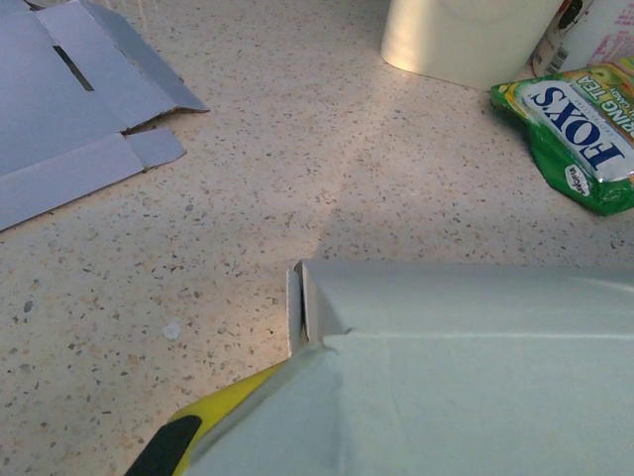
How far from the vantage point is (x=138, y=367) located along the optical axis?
0.16 m

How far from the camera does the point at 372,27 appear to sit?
370 mm

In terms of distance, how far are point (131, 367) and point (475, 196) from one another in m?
0.21

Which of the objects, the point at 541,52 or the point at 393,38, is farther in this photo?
the point at 541,52

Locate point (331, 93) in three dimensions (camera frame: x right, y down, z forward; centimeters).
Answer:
(1.1, -10.9, 29.3)

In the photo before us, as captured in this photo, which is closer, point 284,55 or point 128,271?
point 128,271

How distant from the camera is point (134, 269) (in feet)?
0.61

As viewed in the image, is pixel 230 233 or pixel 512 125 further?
pixel 512 125

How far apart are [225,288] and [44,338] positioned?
77mm

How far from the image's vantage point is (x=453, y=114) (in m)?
0.30

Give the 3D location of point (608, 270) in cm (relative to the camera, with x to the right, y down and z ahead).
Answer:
(16.9, 1.9, 22.0)

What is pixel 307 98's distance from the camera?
0.29m

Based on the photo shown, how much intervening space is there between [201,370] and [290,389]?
0.330 feet

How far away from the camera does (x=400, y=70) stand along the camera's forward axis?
0.33 meters

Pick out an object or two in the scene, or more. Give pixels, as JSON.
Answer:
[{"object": "box", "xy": [466, 368]}]

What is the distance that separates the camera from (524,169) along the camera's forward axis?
0.876 feet

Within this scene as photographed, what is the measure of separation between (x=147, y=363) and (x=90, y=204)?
0.318 ft

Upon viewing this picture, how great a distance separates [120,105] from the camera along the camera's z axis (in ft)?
0.77
